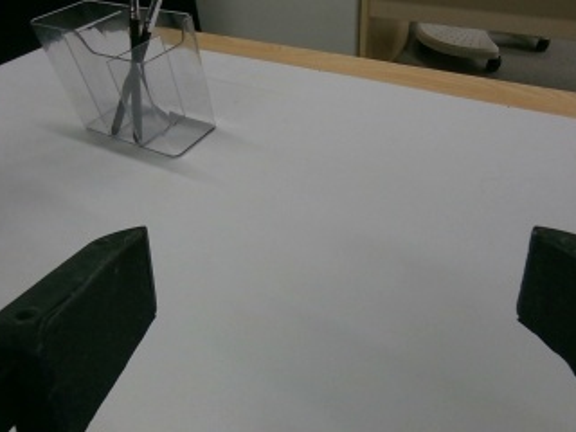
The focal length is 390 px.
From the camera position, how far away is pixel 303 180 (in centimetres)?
30.6

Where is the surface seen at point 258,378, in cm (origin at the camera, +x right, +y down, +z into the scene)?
(-1.5, 8.2, 19.7)

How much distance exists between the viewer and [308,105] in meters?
0.390

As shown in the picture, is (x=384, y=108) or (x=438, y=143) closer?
(x=438, y=143)

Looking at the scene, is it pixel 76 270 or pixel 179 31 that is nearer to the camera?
pixel 76 270

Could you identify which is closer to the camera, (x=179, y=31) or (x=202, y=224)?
(x=202, y=224)

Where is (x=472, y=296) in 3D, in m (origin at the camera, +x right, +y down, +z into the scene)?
(0.107, 0.046, 0.221)

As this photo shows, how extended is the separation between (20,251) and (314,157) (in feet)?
0.743

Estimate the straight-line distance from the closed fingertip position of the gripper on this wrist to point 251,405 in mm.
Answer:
117

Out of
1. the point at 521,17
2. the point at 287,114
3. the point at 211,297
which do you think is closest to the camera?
the point at 211,297

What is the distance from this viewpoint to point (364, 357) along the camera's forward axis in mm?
201

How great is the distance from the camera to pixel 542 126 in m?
0.333

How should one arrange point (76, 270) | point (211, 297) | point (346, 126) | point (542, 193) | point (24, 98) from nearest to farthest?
point (76, 270) < point (211, 297) < point (542, 193) < point (346, 126) < point (24, 98)

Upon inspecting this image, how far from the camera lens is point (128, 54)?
1.023 feet

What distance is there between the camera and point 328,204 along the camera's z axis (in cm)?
28.5

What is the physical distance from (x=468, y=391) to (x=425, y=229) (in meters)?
0.108

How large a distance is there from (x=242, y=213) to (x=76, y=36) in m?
0.185

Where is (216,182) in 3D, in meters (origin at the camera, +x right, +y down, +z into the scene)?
(-0.056, -0.026, 0.313)

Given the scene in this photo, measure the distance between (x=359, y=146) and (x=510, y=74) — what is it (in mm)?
1665

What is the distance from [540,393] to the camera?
181mm

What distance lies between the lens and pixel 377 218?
0.891 ft

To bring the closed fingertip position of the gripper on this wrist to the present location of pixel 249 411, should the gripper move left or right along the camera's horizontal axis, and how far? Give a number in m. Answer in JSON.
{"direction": "left", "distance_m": 0.031}

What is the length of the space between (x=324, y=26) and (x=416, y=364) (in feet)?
4.867

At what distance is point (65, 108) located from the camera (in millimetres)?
424

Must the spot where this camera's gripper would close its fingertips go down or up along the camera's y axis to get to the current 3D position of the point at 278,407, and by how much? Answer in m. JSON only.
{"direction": "down", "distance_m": 0.084}

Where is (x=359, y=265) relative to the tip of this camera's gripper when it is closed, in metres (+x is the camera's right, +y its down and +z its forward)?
(0.032, 0.023, 0.132)

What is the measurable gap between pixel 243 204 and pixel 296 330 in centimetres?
11.1
